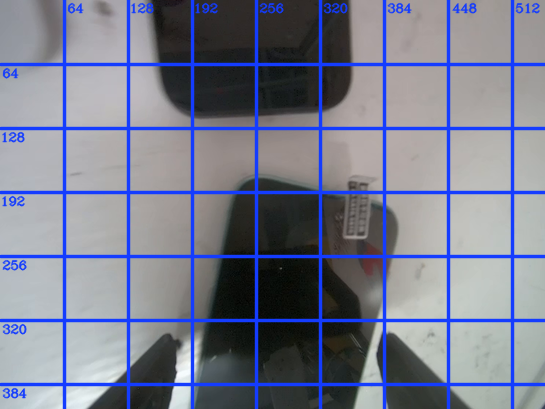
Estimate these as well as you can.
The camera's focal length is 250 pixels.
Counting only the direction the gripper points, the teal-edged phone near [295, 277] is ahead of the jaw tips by 0.6 inches.
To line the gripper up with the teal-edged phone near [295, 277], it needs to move 0.3 inches to the right.
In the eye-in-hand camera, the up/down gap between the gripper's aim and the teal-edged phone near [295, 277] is 0.7 inches up.
